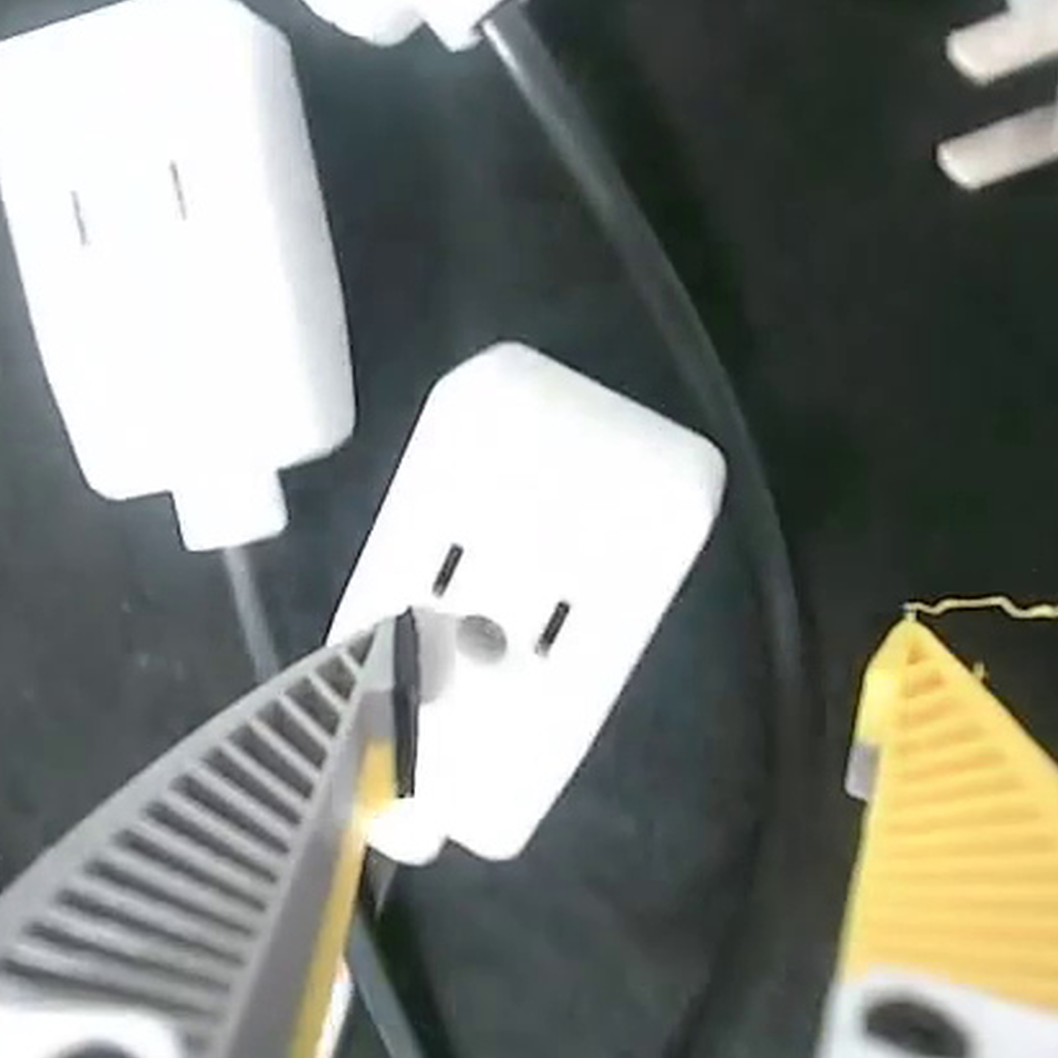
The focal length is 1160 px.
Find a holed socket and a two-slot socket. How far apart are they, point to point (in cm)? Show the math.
Holed socket: at (539, 570), depth ≈ 12.8 cm
Two-slot socket: at (166, 230), depth ≈ 13.1 cm
Offset across the image ≈ 5.7 cm
Depth offset = 13.1 − 12.8 = 0.3 cm
Distance = √(offset across the image² + depth offset²) = √(5.7² + 0.3²) = 5.7 cm
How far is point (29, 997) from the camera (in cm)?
7.8
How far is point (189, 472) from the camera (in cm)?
13.6
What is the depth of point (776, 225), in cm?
14.0
